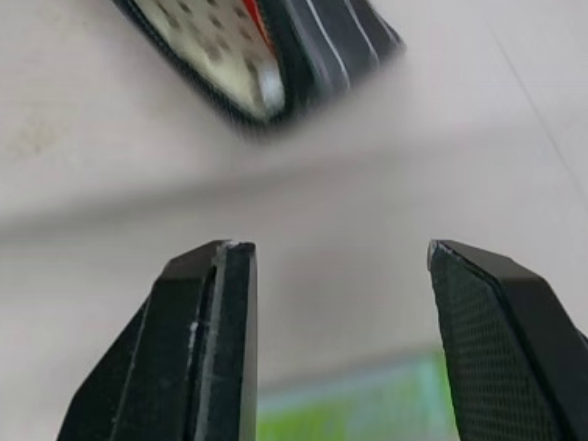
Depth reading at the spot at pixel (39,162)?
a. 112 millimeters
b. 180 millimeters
b
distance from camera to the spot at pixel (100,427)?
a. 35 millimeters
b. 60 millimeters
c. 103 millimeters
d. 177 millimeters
b
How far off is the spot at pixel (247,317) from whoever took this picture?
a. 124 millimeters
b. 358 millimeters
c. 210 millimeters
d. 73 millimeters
d
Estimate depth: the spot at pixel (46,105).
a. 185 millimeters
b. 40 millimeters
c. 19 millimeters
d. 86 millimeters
a
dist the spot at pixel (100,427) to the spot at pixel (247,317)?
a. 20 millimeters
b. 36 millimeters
a
